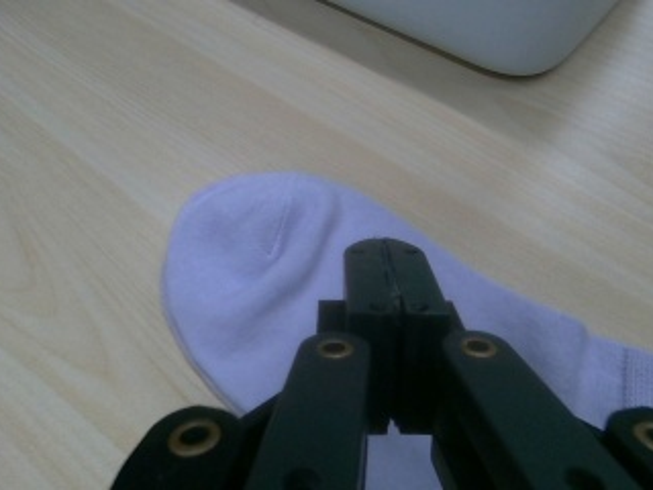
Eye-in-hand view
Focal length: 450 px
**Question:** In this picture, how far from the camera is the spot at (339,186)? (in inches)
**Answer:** 7.1

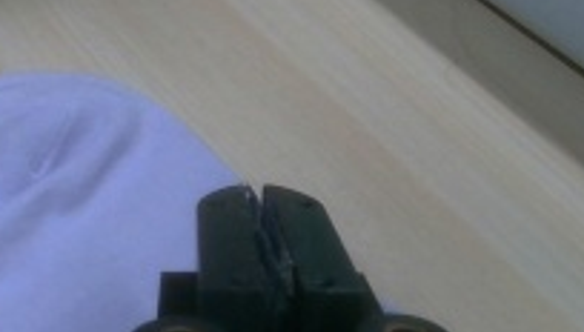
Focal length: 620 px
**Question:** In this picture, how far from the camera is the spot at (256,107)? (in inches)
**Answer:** 7.8

